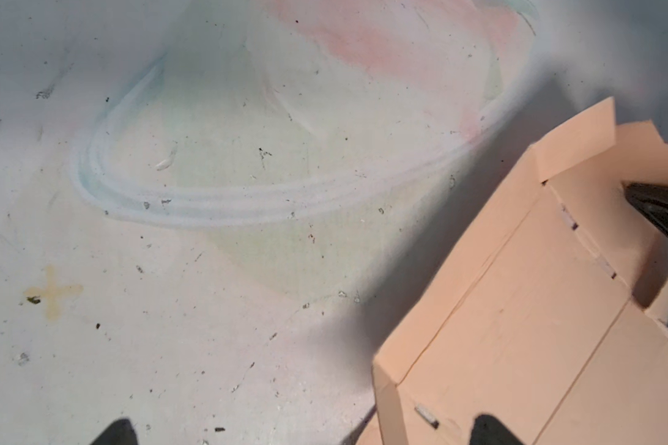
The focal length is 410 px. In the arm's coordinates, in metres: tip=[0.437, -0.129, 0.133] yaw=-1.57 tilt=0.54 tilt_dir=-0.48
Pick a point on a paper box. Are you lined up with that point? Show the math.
Paper box: at (534, 338)
Spot straight below the gripper: (231, 304)
Gap right in the image ≈ 0.188 m
Gap up in the image ≈ -0.030 m
Image right, in the arm's axes = (cos(yaw), sin(yaw)) = (cos(-1.57), sin(-1.57)) = (0.001, -1.000)
Image up, in the arm's axes = (-sin(yaw), cos(yaw)) = (1.000, 0.001)
Move = gap right × image right + gap up × image up = 0.188 × (0.001, -1.000) + (-0.030) × (1.000, 0.001) = (-0.030, -0.188) m
Goal = tip + move = (0.437, -0.129) + (-0.030, -0.188) = (0.407, -0.317) m
Distance to move = √((-0.030)² + (-0.188)²) = 0.190 m
Lined up (within 0.02 m)? 0.190 ≥ 0.02, so no
